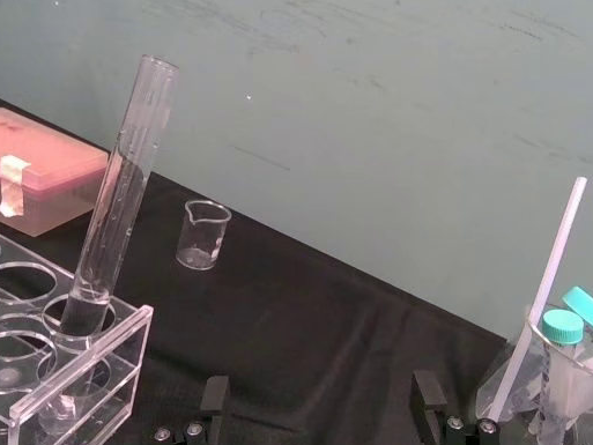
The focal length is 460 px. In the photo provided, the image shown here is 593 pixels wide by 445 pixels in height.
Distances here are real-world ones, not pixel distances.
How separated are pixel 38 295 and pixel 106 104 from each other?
64.5 cm

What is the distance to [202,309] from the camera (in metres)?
0.35

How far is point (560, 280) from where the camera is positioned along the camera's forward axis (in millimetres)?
685

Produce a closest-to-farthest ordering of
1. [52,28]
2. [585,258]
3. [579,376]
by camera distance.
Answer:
[579,376]
[585,258]
[52,28]

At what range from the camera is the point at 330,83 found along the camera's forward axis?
0.71 m

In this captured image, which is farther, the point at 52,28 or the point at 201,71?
the point at 52,28

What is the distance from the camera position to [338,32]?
679 millimetres

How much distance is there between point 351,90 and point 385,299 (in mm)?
377

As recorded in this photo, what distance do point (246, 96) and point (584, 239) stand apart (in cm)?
56.2

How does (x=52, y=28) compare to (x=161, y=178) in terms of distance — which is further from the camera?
(x=52, y=28)

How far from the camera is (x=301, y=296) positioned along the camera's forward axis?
15.96 inches

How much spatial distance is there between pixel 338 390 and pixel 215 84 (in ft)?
1.95

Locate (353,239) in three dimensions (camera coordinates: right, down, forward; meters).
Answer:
(0.096, 0.030, 0.777)

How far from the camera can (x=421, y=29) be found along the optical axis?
64.2 cm

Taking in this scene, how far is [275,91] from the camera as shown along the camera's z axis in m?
0.74

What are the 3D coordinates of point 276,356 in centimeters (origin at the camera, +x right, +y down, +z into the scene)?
(-1.4, 9.8, 33.0)

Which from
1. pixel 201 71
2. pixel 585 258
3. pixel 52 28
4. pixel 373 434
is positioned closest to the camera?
pixel 373 434

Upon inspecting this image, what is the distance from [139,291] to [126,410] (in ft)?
0.36

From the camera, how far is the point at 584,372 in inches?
10.33

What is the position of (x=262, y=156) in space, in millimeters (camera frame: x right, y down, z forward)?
(-57, -113, 784)

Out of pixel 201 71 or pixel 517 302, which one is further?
pixel 201 71

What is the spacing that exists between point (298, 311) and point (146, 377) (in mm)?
145

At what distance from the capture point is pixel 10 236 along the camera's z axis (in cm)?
34.8
